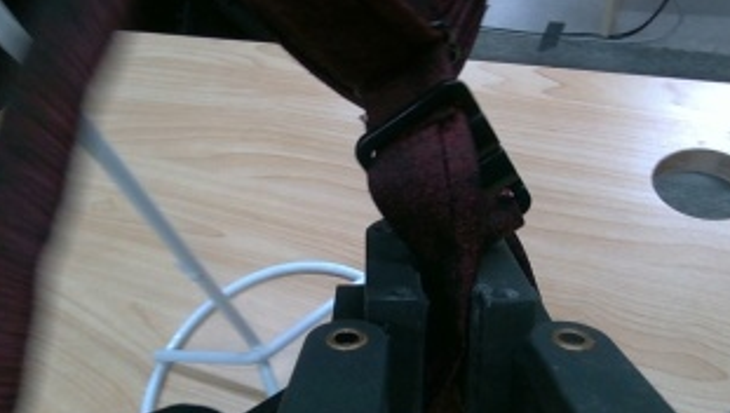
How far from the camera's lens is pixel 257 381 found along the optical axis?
0.785 feet

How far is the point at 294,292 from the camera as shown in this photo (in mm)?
269

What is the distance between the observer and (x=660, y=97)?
301 millimetres

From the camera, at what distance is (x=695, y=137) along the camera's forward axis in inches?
10.80

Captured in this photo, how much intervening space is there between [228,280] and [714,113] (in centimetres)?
29.0

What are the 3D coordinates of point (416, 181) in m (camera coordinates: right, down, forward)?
(0.008, -0.004, 0.081)

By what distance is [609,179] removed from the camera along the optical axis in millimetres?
269

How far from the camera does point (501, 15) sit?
1586 mm

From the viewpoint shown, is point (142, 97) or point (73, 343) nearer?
point (73, 343)

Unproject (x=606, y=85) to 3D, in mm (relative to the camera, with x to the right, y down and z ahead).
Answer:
(152, -76, 318)

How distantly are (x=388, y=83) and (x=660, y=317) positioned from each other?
0.630ft

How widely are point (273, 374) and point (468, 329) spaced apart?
158 millimetres

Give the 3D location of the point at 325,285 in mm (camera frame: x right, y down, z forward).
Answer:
(-21, 41, 267)

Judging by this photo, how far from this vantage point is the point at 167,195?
34.4 cm

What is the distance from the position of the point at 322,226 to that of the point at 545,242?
122 millimetres

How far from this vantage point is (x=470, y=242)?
0.269 feet

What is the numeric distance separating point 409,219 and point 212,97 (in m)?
0.360

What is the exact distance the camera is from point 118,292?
298 mm

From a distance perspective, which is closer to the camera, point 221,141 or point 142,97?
point 221,141

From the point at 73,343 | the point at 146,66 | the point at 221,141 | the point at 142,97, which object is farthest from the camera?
the point at 146,66

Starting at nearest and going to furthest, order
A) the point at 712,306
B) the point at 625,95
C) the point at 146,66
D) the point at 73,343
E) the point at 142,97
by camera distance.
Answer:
the point at 712,306 → the point at 73,343 → the point at 625,95 → the point at 142,97 → the point at 146,66

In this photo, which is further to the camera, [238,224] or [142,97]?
[142,97]

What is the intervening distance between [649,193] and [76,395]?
31.0cm
